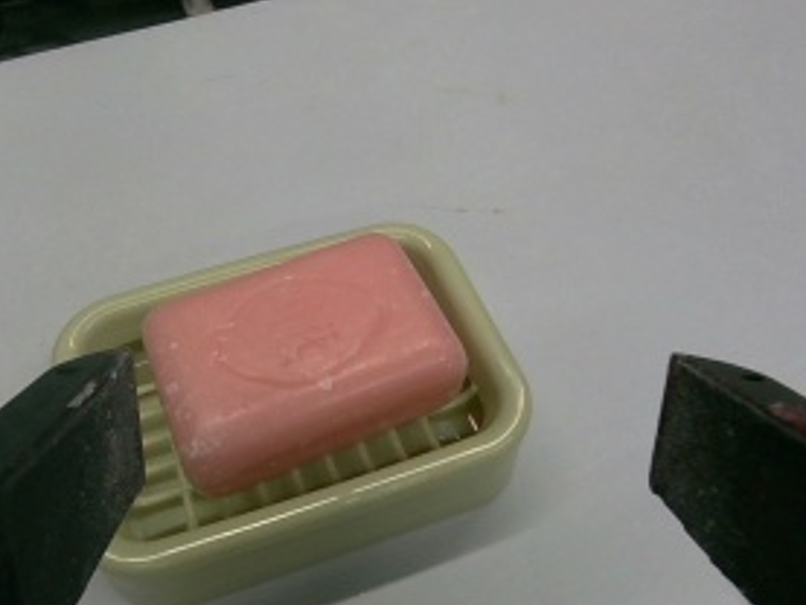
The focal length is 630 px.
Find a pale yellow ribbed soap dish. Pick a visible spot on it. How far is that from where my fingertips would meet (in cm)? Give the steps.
Where the fingertips would meet: pixel (388, 388), depth ≈ 11.4 cm
Pale yellow ribbed soap dish: pixel (499, 434), depth ≈ 16.0 cm
Ahead = object depth - fingertip depth = 16.0 - 11.4 = 4.6 cm
Right of the fingertips ≈ 3.2 cm
Down from the fingertips ≈ 1.5 cm
Straight-line distance = √(ahead² + right² + down²) = √(4.6² + 3.2² + 1.5²) = 5.8 cm
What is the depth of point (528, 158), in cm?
26.0
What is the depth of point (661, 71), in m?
0.289
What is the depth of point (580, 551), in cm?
17.6
